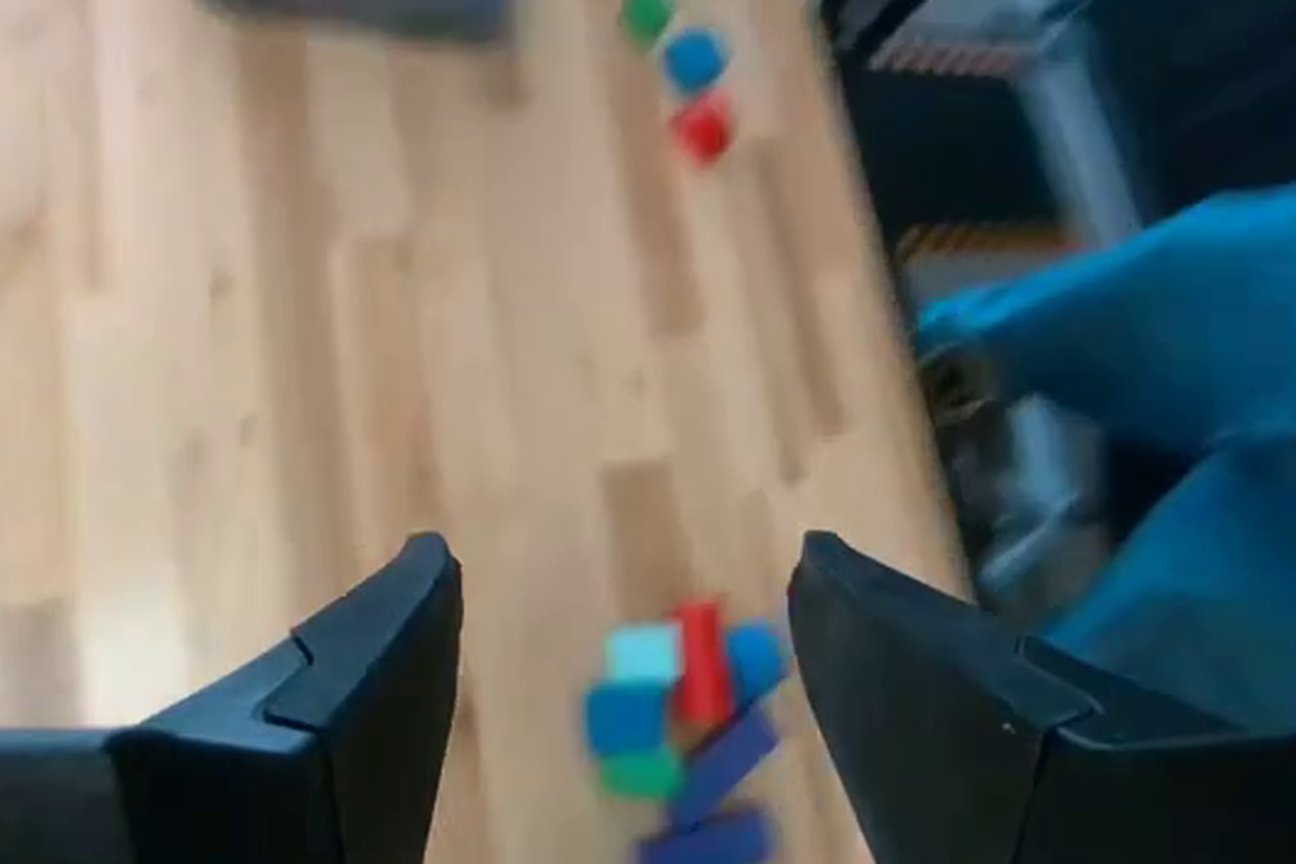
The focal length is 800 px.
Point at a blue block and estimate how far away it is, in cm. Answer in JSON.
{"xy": [730, 757], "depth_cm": 41.7}
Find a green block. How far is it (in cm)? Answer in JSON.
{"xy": [644, 776], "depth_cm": 38.5}
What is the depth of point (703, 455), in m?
0.468
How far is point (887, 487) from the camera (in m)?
0.502
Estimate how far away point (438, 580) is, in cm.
8.8
